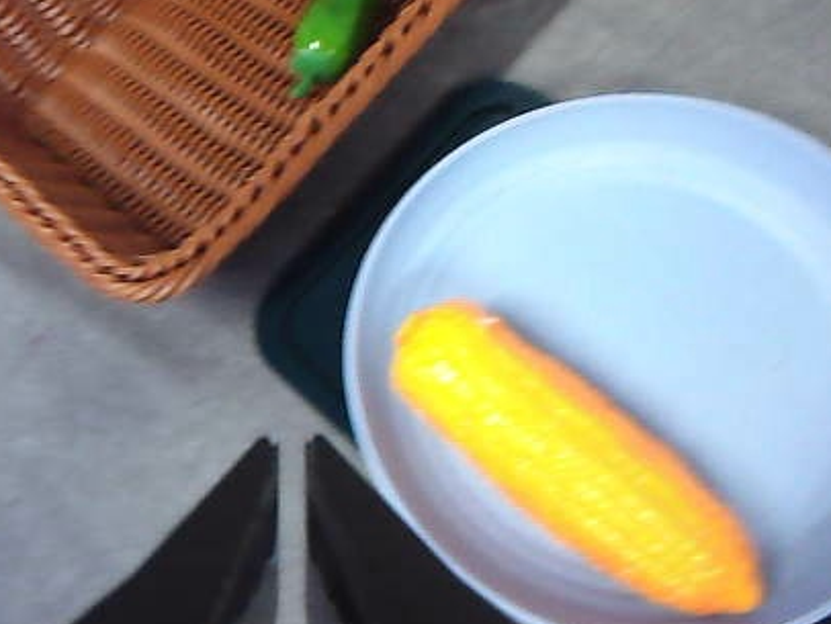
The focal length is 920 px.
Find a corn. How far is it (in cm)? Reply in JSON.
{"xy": [590, 475], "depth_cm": 29.2}
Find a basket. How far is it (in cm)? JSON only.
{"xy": [113, 101], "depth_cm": 44.0}
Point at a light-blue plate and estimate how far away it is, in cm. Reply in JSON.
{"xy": [676, 244], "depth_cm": 35.4}
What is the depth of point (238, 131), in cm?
41.5
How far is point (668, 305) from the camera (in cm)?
34.7
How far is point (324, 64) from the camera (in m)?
0.38
